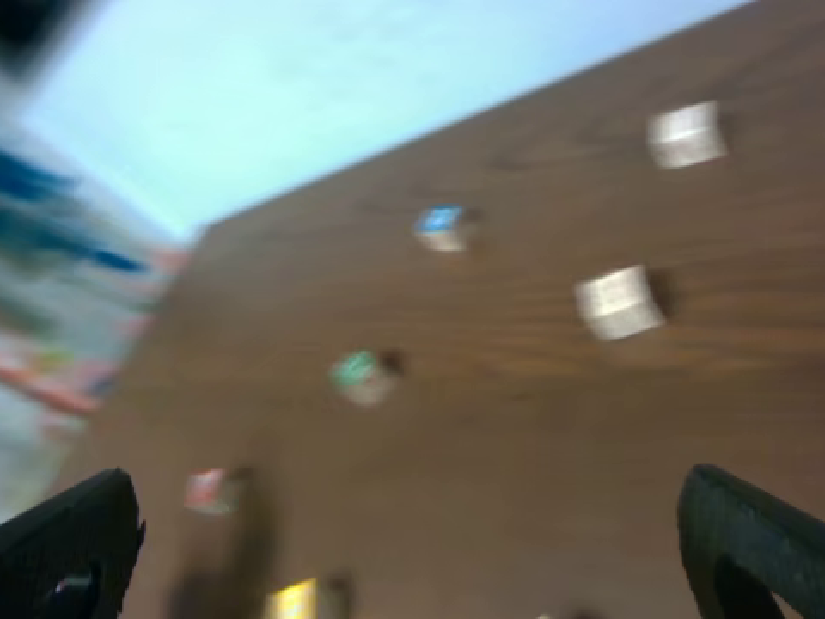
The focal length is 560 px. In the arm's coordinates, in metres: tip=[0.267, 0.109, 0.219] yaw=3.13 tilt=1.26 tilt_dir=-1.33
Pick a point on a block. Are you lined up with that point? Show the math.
Block: at (444, 229)
Where the gripper would land if lowered vertically: below the image
Gap right in the image ≈ -0.111 m
Gap up in the image ≈ 0.354 m
Image right, in the arm's axes = (cos(yaw), sin(yaw)) = (cos(3.13), sin(3.13)) = (-1.000, 0.012)
Image up, in the arm's axes = (-sin(yaw), cos(yaw)) = (-0.012, -1.000)
Move = gap right × image right + gap up × image up = -0.111 × (-1.000, 0.012) + 0.354 × (-0.012, -1.000) = (0.107, -0.355) m
New position = tip + move = (0.267, 0.109) + (0.107, -0.355) = (0.374, -0.246) m
Length of the move = √(0.107² + (-0.355)²) = 0.371 m
Lined up (within 0.02 m)? 0.371 ≥ 0.02, so no
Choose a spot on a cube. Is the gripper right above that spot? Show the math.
Cube: at (684, 134)
Where the gripper would land if lowered vertically: below the image
Gap right in the image ≈ 0.087 m
Gap up in the image ≈ 0.310 m
Image right, in the arm's axes = (cos(yaw), sin(yaw)) = (cos(3.13), sin(3.13)) = (-1.000, 0.012)
Image up, in the arm's axes = (-sin(yaw), cos(yaw)) = (-0.012, -1.000)
Move = gap right × image right + gap up × image up = 0.087 × (-1.000, 0.012) + 0.310 × (-0.012, -1.000) = (-0.091, -0.309) m
New position = tip + move = (0.267, 0.109) + (-0.091, -0.309) = (0.176, -0.200) m
Length of the move = √((-0.091)² + (-0.309)²) = 0.322 m
Lined up (within 0.02 m)? 0.322 ≥ 0.02, so no
